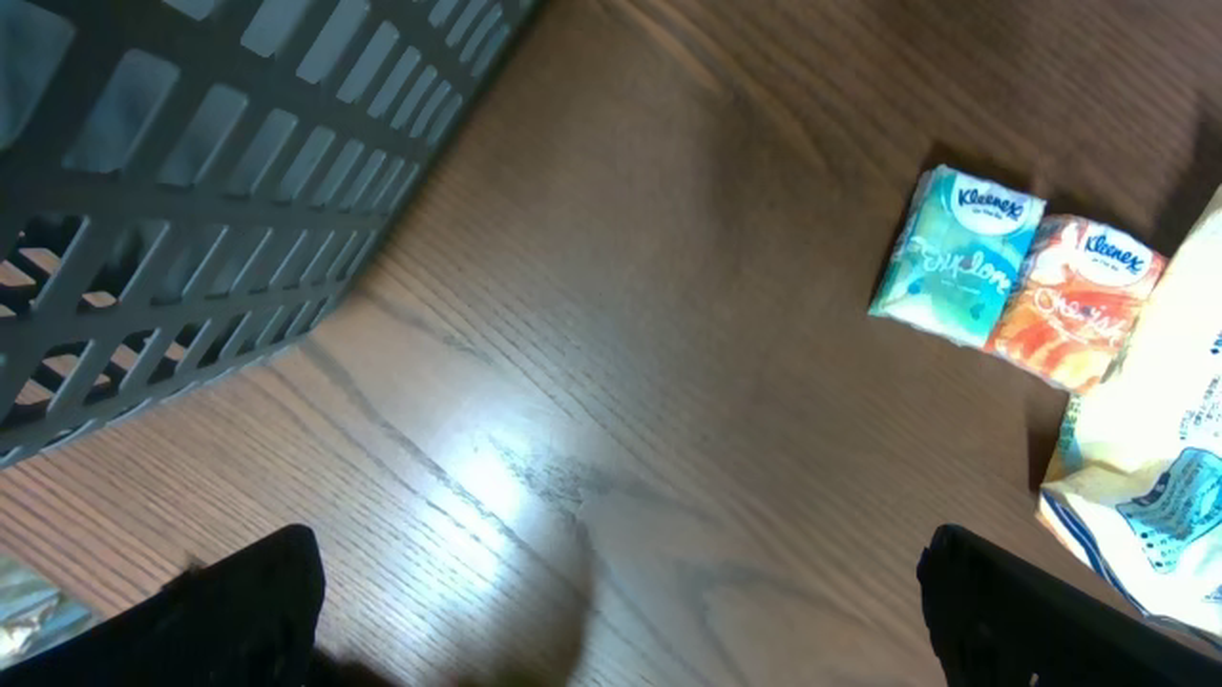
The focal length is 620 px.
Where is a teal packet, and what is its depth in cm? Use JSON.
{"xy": [974, 220], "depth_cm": 28.1}
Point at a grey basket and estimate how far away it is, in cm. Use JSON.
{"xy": [226, 126], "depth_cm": 15.4}
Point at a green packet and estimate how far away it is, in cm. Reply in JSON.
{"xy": [44, 617], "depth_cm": 35.5}
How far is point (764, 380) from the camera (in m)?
0.324
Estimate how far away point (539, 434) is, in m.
0.332
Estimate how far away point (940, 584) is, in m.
0.090
